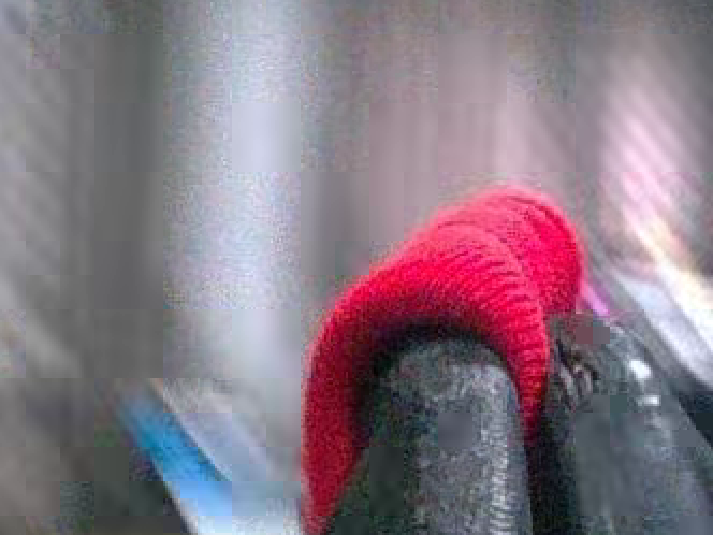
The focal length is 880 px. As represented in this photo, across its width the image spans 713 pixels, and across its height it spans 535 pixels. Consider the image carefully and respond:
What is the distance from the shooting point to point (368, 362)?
3.15 inches

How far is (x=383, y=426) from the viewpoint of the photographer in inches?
2.67

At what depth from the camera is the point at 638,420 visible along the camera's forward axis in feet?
0.216

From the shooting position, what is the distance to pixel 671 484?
0.060 meters

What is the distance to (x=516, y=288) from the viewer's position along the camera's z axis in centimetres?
7.7

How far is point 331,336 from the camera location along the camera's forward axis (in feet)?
0.264

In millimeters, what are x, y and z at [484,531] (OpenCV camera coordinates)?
(9, 18, 58)

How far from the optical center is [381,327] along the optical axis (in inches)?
3.10

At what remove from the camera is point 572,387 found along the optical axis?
0.232ft

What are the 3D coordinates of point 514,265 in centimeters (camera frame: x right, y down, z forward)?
(1.4, 0.0, 7.9)

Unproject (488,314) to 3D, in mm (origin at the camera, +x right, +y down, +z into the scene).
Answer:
(11, 4, 75)

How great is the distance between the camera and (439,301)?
0.076 m
